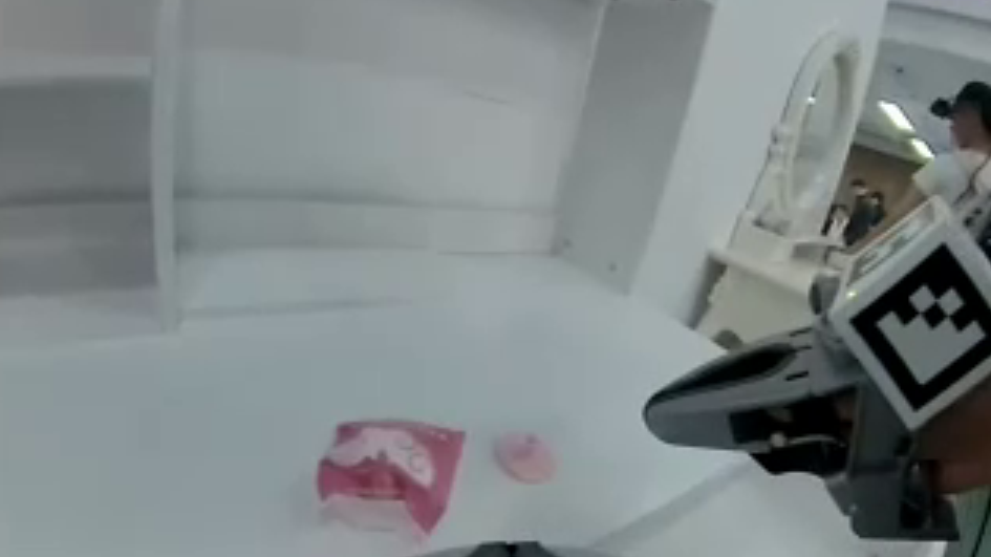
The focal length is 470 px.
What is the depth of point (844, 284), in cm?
20.0
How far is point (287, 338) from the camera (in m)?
0.47
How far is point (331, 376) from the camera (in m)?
0.43
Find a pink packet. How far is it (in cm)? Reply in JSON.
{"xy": [388, 473], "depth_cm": 29.1}
